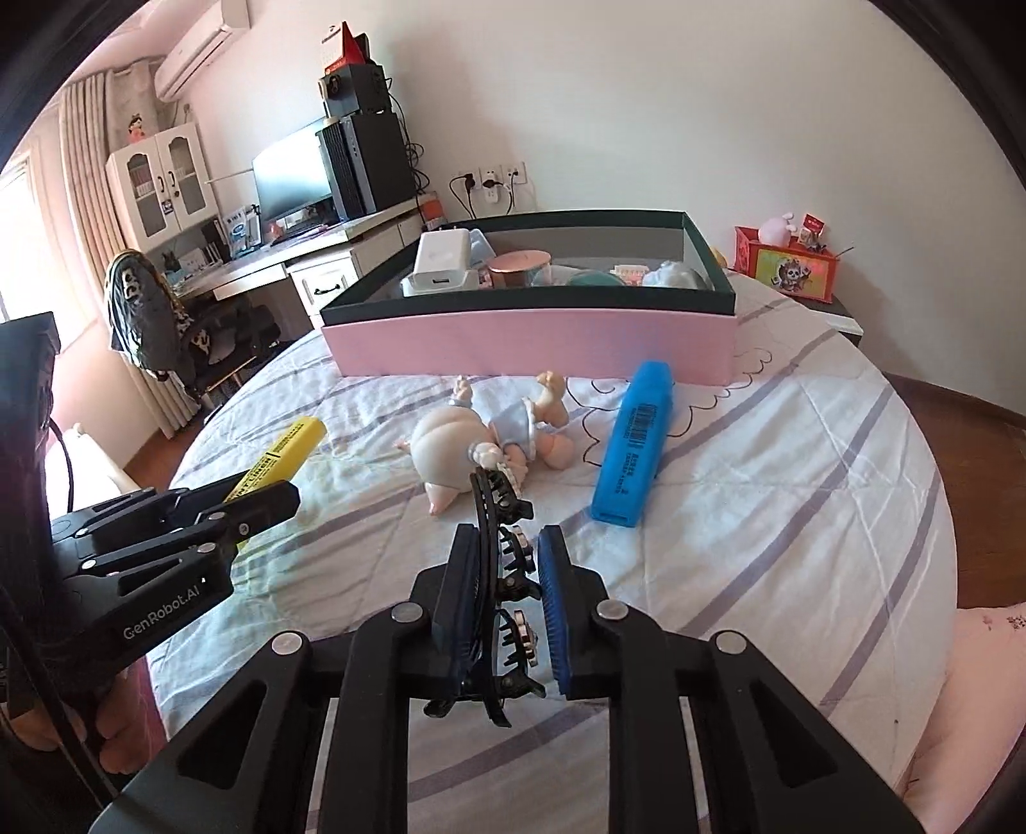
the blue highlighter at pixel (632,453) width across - 1.0 inches.
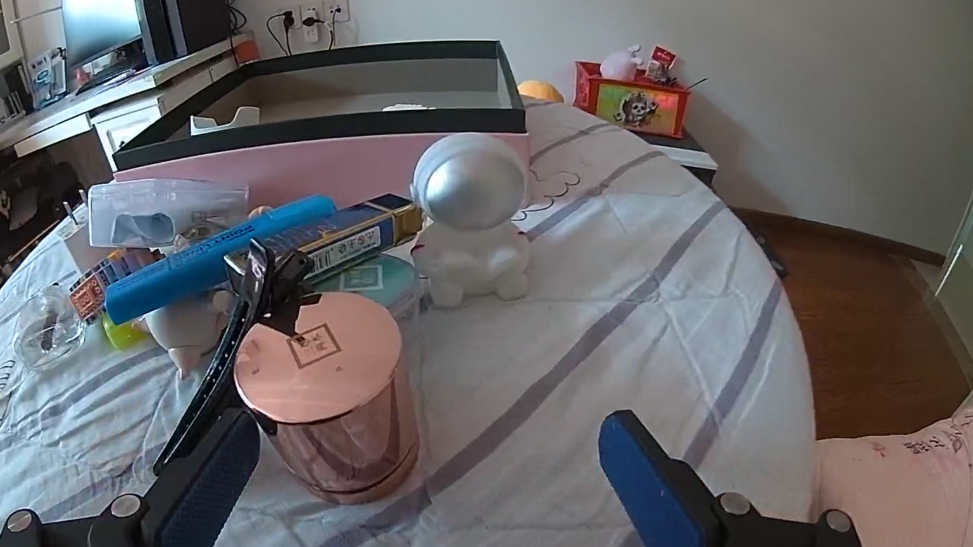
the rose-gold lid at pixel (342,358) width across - 1.8 inches.
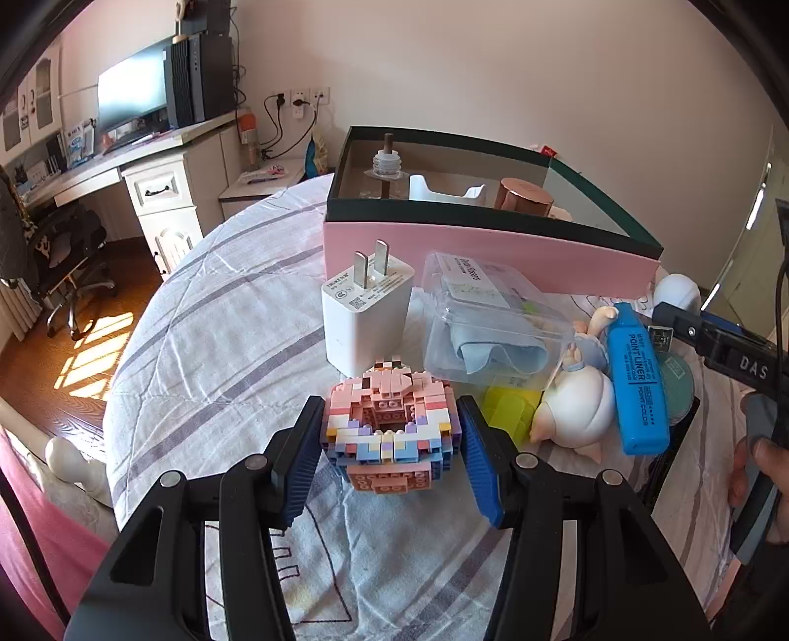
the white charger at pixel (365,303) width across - 2.1 inches.
